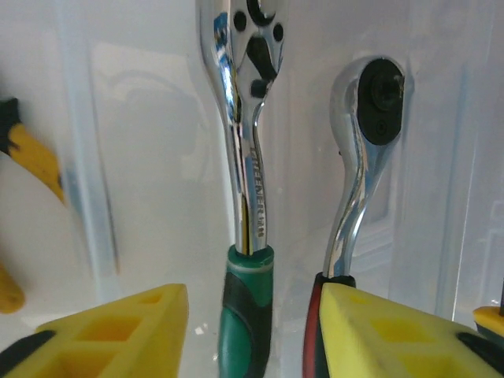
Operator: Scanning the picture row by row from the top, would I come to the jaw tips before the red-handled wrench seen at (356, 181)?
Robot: no
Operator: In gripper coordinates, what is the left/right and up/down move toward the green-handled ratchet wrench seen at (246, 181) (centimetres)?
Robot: 0.3 cm to the left; 3.1 cm up
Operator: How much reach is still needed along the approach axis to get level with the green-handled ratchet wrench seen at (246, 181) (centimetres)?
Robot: 1.9 cm
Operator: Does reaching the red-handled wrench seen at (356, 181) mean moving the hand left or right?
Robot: right
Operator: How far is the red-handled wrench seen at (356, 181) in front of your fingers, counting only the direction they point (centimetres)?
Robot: 3.1 cm
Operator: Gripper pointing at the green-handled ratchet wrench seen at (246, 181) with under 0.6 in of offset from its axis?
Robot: no
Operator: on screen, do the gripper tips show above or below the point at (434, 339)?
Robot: above
